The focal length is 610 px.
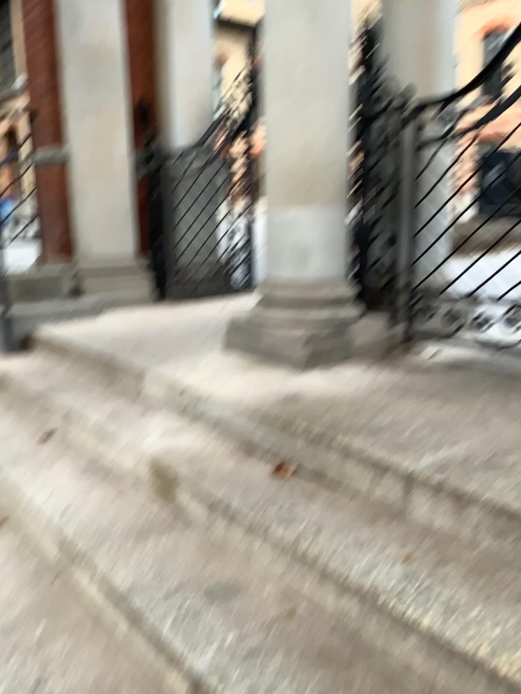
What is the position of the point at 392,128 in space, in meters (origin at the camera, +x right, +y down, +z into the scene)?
(0.64, -1.06, 2.94)

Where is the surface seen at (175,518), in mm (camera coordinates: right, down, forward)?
(-267, 542, 1915)

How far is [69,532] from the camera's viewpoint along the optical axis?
1.86 metres

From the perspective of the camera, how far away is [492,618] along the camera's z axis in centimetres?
124

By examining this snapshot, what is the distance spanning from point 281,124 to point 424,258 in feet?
2.81

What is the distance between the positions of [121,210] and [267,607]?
3485 mm

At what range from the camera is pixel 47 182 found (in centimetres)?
431

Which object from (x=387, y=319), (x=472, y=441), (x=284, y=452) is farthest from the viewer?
(x=387, y=319)

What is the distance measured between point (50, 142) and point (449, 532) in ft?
12.8

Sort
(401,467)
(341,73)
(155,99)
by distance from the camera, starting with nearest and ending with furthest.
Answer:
(401,467) < (341,73) < (155,99)

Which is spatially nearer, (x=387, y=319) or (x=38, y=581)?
(x=38, y=581)

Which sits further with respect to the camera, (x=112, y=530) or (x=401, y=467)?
(x=112, y=530)

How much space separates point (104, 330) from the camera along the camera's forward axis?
12.3 ft

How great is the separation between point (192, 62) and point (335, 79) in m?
2.40

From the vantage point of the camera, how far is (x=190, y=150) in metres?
4.68

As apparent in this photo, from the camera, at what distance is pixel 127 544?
1.79 metres

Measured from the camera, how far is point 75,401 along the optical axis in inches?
109

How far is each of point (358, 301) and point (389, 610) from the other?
6.10ft

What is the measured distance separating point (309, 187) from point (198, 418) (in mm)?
1079

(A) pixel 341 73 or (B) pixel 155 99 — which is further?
(B) pixel 155 99

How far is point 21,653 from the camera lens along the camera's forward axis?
5.08ft

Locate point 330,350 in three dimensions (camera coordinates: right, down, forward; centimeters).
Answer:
(30, 2, 267)

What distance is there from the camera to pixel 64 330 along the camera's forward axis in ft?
12.2
